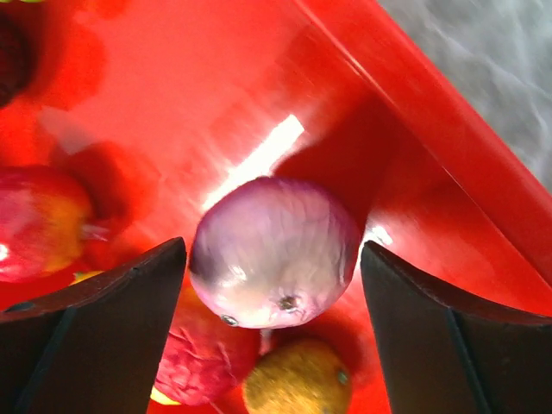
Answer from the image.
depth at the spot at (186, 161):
20.3 cm
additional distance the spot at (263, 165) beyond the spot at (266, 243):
6.6 cm
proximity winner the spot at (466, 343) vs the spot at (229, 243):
The spot at (466, 343)
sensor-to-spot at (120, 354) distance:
9.4 cm
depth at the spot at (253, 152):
18.5 cm
